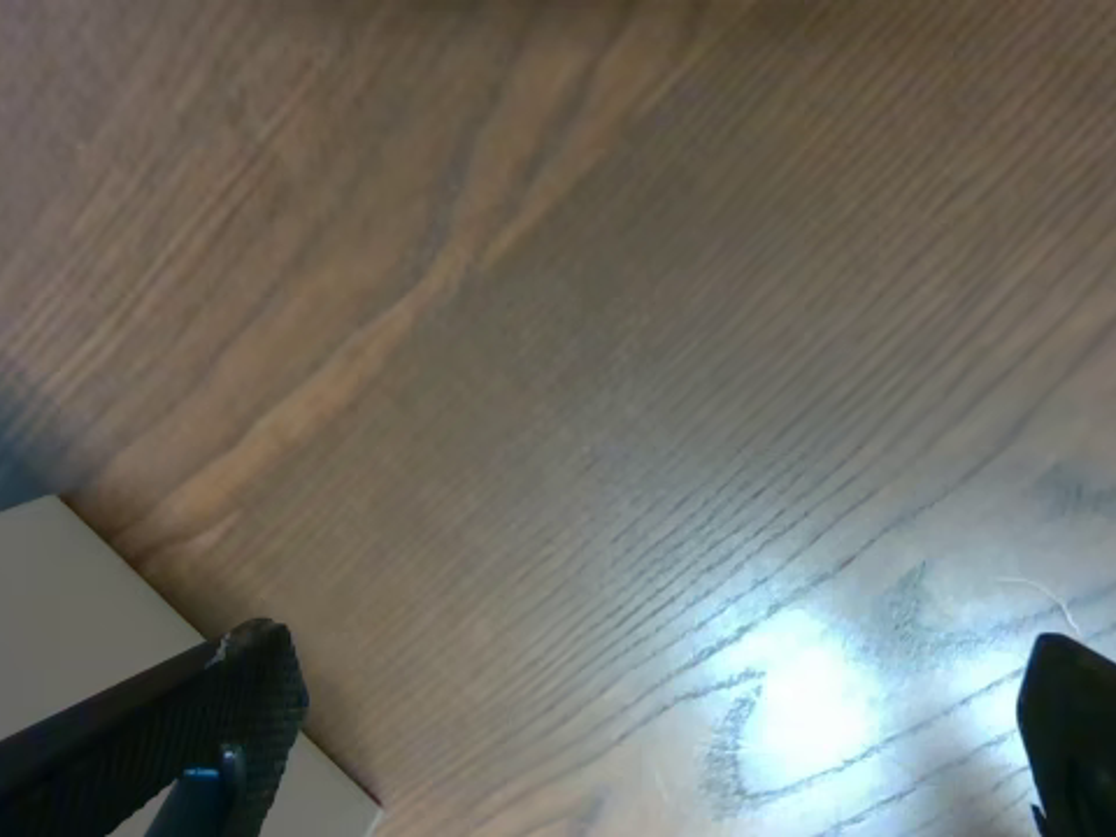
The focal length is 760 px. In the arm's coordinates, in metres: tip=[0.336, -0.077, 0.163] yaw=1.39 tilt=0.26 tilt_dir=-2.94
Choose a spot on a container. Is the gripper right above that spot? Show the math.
Container: at (5, 628)
Where the gripper would land: (702, 423)
Gap right in the picture ≈ -0.234 m
Gap up in the picture ≈ -0.066 m
Picture right, in the arm's axes = (cos(yaw), sin(yaw)) = (cos(1.39), sin(1.39)) = (0.180, 0.984)
Picture up, in the arm's axes = (-sin(yaw), cos(yaw)) = (-0.984, 0.180)
Move = gap right × picture right + gap up × picture up = -0.234 × (0.180, 0.984) + (-0.066) × (-0.984, 0.180) = (0.023, -0.242) m
Goal = tip + move = (0.336, -0.077) + (0.023, -0.242) = (0.359, -0.319) m
Length of the move = √(0.023² + (-0.242)²) = 0.243 m
Lined up (within 0.02 m)? 0.243 ≥ 0.02, so no
